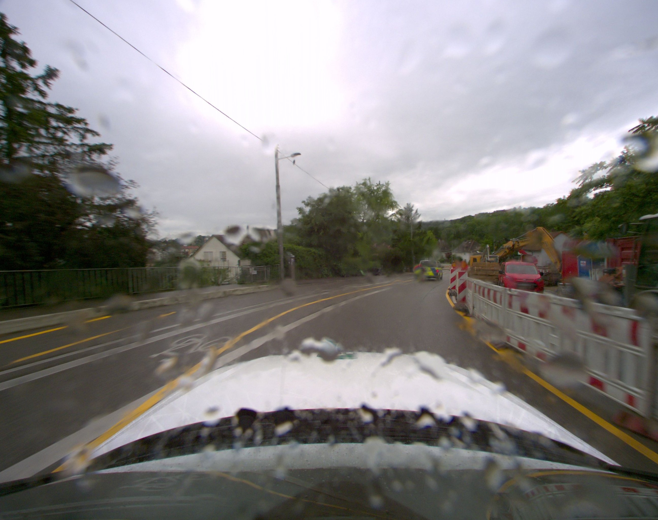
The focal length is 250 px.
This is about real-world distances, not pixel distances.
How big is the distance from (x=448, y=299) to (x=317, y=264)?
1234 centimetres

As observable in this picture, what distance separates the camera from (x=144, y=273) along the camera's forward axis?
9661mm

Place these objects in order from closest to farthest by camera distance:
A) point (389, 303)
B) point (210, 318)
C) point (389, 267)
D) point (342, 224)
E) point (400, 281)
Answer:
point (210, 318) < point (389, 303) < point (400, 281) < point (342, 224) < point (389, 267)

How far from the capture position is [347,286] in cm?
1499

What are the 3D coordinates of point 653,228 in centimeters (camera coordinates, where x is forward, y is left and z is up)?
(504, -655, 61)

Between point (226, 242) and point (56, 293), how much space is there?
2989 cm

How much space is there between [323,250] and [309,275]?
2757 mm

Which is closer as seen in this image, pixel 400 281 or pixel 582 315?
pixel 582 315

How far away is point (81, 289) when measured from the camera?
8.32 meters

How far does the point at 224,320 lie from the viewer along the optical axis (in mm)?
6052

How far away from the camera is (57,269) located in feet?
25.1

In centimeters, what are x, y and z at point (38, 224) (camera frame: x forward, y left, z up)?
(698, 838, 95)

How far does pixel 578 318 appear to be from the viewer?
3.05m

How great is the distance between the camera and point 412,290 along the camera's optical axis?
13.1 m

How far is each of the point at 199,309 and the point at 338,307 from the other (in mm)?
4163

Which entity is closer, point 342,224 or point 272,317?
point 272,317

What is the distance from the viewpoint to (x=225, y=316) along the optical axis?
650 centimetres

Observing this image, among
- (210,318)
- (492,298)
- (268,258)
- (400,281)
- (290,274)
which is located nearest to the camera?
(492,298)

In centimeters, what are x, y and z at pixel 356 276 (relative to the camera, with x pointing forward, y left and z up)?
(2450, -223, -179)

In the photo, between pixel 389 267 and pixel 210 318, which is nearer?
pixel 210 318

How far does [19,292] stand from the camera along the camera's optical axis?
22.5 feet

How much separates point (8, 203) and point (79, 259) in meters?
4.21

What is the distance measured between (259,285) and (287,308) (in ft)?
19.7
